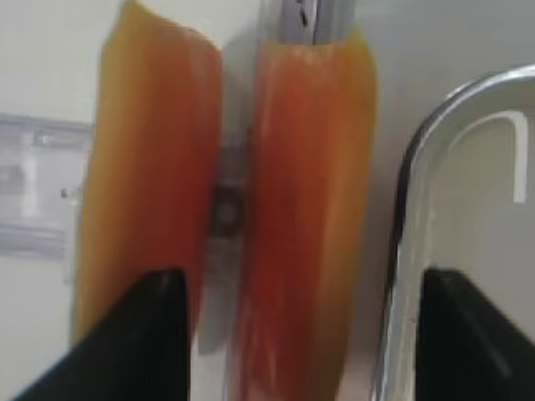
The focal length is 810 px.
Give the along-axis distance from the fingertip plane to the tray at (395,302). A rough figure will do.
7cm ahead.
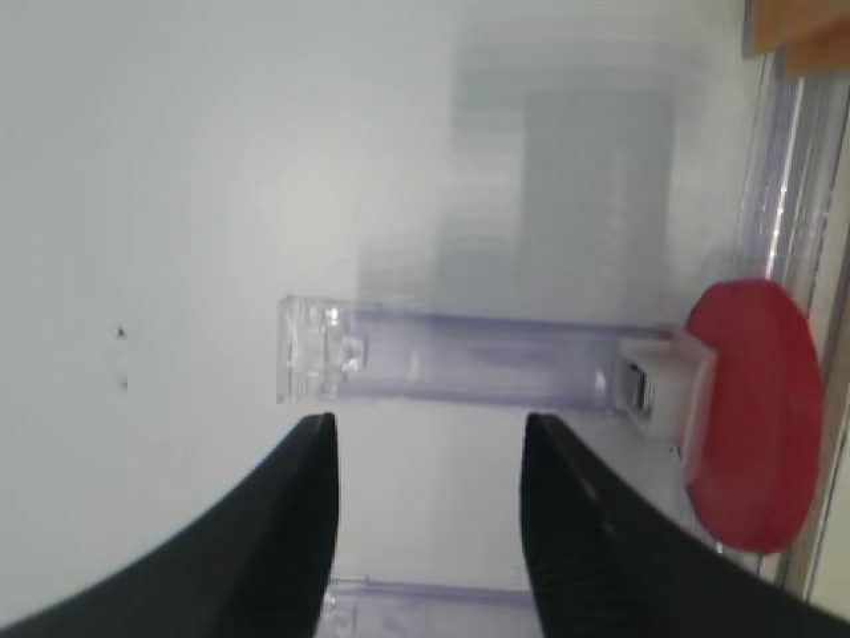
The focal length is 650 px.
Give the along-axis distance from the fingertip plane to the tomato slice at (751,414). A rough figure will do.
5cm ahead.
